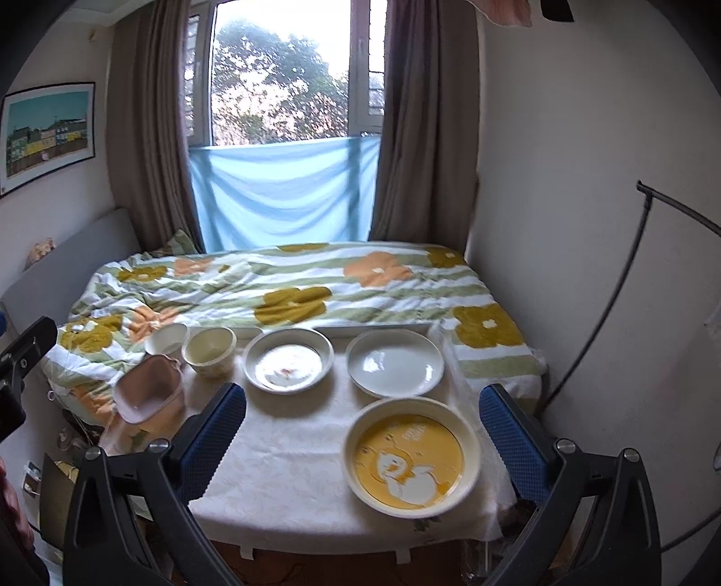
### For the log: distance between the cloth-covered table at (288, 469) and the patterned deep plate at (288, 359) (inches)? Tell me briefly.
Roughly 9.2 in in a straight line.

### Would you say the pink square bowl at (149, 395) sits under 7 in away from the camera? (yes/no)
No

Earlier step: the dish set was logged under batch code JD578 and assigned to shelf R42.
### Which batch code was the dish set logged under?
JD578

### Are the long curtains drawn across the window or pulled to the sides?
Pulled to the sides

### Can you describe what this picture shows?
Several bowls and plates sit on a cloth-covered table in front of a bed with flowery bedding, with a window behind it and two gripper jaws in the foreground.

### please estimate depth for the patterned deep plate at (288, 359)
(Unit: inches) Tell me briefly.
Close to 20.9 in.

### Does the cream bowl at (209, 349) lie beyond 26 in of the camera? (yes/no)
No

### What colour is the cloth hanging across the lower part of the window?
The cloth over the lower window is light blue.

